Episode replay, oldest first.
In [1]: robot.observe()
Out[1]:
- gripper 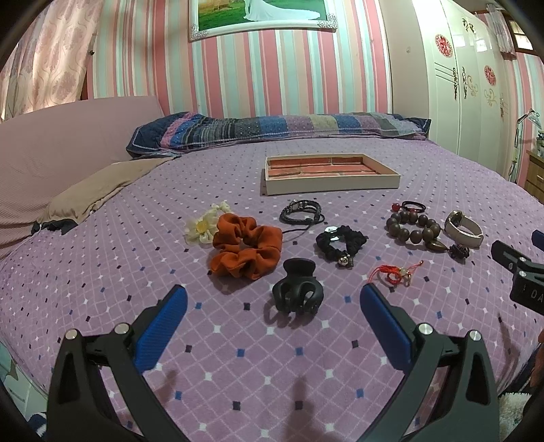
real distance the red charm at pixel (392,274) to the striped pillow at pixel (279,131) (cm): 115.5
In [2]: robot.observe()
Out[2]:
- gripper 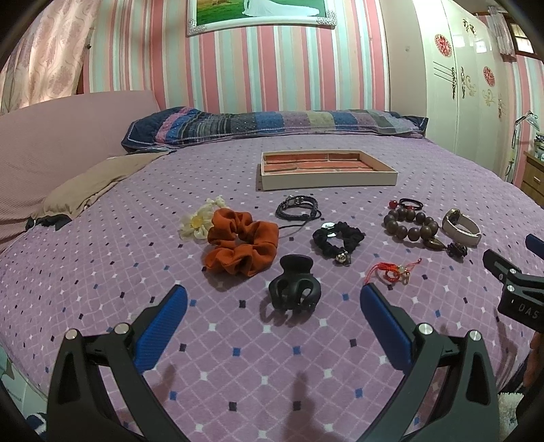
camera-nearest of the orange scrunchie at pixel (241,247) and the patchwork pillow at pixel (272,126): orange scrunchie
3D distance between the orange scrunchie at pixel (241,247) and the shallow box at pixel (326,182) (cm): 29.9
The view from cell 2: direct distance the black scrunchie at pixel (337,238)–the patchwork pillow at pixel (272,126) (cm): 107.9
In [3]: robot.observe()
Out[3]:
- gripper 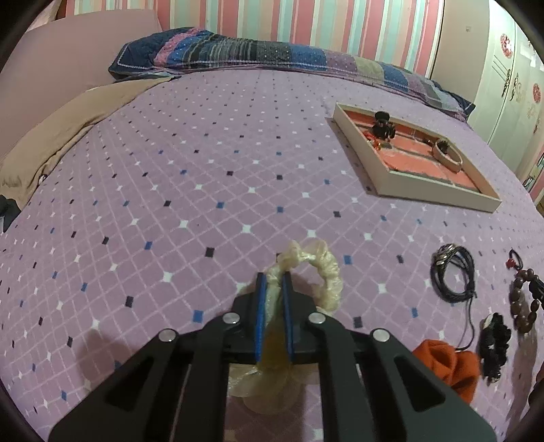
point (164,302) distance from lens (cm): 12.3
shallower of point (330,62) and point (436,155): point (436,155)
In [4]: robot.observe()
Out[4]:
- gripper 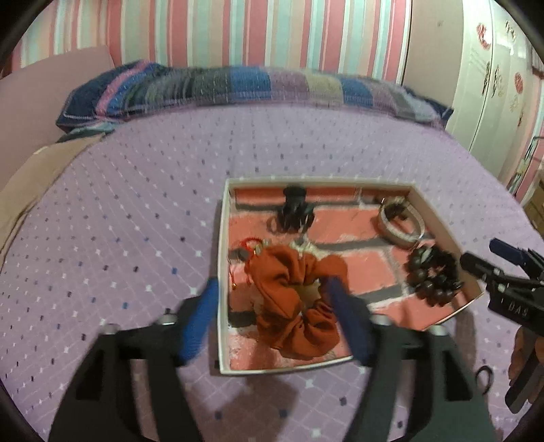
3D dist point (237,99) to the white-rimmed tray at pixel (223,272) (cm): 76.1
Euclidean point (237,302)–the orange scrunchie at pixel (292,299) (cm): 7.8
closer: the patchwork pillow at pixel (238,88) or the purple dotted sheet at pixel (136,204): purple dotted sheet
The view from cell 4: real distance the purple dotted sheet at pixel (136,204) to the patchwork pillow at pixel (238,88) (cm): 66.6
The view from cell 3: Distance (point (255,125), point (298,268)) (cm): 26.1
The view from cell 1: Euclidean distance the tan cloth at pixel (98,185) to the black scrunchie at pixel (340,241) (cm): 90.3
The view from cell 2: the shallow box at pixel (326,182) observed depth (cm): 44.4
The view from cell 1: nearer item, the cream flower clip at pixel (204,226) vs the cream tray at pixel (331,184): cream flower clip
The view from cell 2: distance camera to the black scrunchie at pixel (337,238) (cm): 28.1
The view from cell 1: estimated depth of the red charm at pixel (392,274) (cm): 21.7
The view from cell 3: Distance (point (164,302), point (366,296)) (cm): 14.4
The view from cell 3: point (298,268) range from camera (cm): 14.4
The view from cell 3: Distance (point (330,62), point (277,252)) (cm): 101.8
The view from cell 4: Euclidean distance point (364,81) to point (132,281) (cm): 124.0
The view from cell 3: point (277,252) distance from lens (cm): 15.8
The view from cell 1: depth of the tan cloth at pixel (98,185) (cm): 63.2
